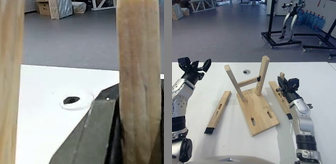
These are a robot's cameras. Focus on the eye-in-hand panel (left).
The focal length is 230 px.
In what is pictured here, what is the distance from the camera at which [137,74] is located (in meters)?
0.07

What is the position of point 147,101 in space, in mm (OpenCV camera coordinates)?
(20, 6, 66)

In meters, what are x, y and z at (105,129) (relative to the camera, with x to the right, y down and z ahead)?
(0.007, 0.014, 0.067)

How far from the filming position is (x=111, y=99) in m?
0.08

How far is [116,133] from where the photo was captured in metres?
0.07

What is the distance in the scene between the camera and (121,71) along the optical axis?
69 millimetres

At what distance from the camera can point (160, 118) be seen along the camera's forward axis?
67 mm

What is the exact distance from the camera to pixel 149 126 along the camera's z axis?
0.219 feet

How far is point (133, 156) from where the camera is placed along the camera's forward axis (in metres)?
0.07

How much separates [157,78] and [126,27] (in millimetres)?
18

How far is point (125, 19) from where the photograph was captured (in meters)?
0.07

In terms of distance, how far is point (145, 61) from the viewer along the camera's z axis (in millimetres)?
66

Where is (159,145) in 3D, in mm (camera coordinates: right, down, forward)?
(23, 20, 66)
